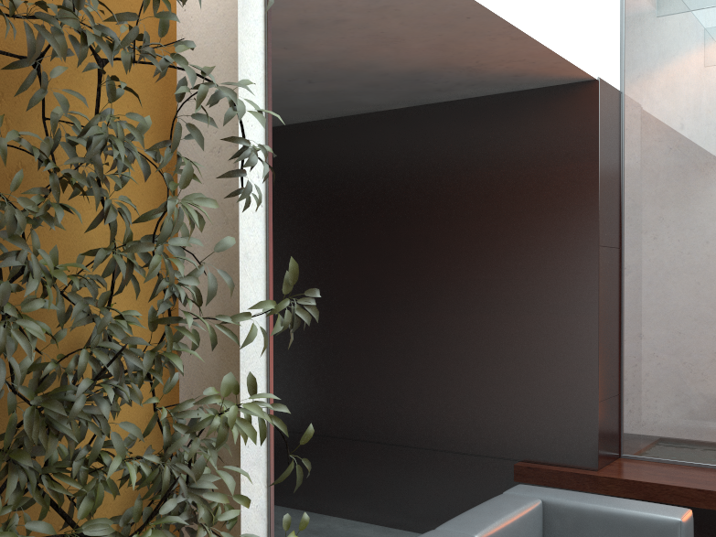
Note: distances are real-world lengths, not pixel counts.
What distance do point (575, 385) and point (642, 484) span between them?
2.29ft

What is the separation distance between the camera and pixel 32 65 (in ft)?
6.28

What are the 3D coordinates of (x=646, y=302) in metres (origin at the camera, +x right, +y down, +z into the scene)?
(1.88, 0.22, 5.26)

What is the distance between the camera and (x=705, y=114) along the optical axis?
508 centimetres

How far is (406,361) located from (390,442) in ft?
1.98

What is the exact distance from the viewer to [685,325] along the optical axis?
5.12 m

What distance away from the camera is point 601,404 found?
5.00 meters

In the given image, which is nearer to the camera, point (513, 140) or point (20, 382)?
point (20, 382)

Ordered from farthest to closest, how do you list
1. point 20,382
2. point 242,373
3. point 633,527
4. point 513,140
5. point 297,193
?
point 297,193 > point 513,140 > point 633,527 > point 242,373 > point 20,382

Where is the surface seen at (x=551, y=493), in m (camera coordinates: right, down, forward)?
(1.00, 1.16, 4.15)

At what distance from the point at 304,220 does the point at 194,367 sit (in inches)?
153

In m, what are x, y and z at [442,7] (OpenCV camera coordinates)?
(0.38, -1.17, 3.71)

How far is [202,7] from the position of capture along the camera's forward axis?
7.96 feet

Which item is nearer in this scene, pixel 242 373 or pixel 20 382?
pixel 20 382

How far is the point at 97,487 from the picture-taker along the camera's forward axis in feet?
6.44

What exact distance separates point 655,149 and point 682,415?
1.71 m

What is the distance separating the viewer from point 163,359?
2.06 metres

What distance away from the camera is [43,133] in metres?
2.10

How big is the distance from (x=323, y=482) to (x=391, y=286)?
162cm

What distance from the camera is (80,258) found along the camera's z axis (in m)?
1.99

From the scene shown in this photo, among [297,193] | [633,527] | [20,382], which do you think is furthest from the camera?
[297,193]

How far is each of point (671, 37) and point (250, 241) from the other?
3916 millimetres

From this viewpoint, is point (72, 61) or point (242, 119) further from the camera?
point (242, 119)
